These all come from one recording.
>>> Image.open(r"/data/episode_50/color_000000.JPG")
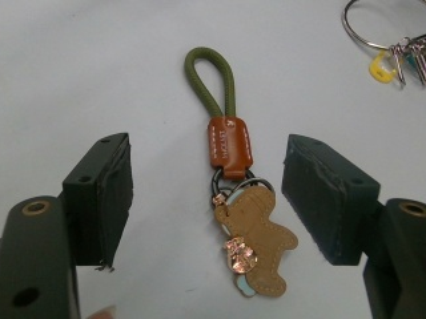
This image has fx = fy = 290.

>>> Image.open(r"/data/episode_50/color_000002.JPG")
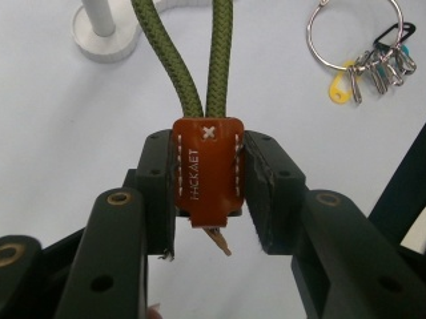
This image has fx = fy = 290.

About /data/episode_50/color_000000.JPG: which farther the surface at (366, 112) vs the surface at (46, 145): surface at (366, 112)
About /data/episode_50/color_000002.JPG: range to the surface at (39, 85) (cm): 24.8
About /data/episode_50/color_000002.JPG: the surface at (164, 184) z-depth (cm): 7.4
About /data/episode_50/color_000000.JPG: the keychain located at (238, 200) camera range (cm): 15.8
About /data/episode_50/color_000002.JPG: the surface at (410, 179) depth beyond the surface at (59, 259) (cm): 31.2
